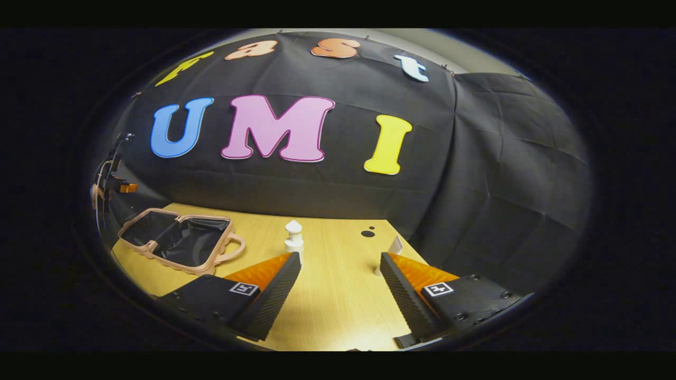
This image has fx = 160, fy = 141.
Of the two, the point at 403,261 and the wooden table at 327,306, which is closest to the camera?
The point at 403,261 is in front.
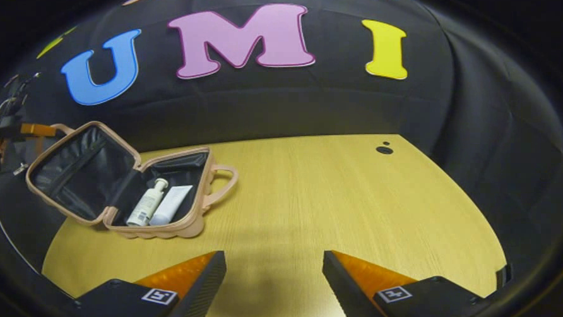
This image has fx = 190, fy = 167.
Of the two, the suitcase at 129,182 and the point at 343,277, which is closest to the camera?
The point at 343,277 is in front.
